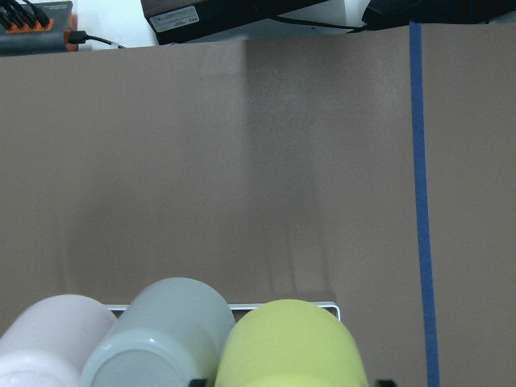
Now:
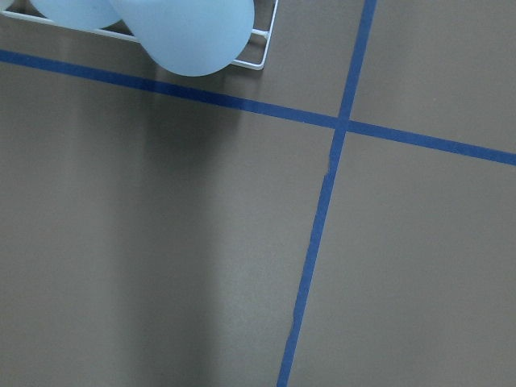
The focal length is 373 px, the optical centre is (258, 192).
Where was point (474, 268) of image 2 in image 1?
out of view
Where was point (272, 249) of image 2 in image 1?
out of view
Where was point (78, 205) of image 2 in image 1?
out of view
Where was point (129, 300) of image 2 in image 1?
out of view
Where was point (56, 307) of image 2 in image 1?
out of view
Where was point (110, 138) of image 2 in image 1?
out of view
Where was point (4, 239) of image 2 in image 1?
out of view
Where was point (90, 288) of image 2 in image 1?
out of view
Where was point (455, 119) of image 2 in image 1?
out of view
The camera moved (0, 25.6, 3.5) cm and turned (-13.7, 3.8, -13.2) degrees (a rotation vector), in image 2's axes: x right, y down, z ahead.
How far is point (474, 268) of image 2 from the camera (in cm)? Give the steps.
In image 1: out of view, so can't triangulate
Estimated depth ≈ 33.9 cm
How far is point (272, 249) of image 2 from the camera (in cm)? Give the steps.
In image 1: out of view, so can't triangulate
Estimated depth ≈ 33.9 cm
